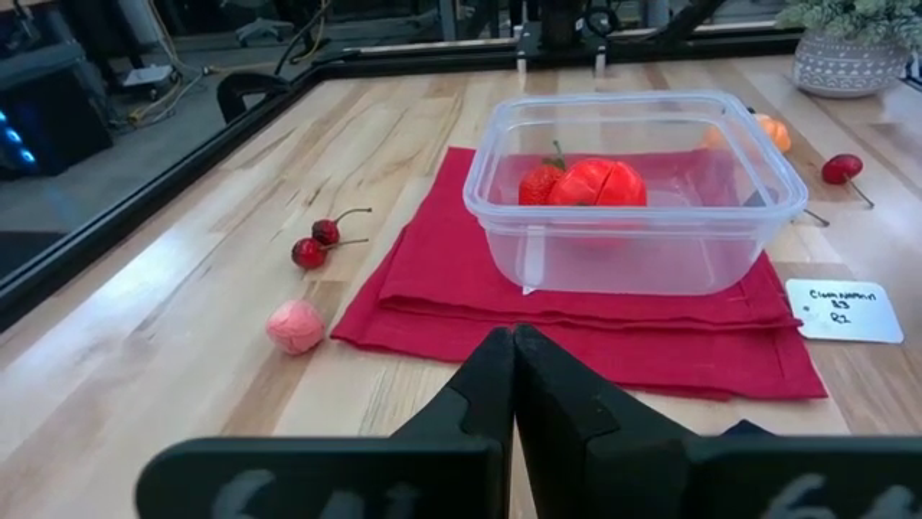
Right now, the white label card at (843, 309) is 9.8 inches from the gripper tips.
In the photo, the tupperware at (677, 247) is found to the right of the gripper.
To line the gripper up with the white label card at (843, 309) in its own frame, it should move 7.9 inches to the right and 2.2 inches down.
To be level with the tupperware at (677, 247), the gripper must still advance 5.6 inches.
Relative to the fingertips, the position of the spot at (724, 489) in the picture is lower.
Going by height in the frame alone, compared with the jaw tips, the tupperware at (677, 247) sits higher.
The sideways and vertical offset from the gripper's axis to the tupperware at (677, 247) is 4.1 inches to the right and 0.8 inches down.
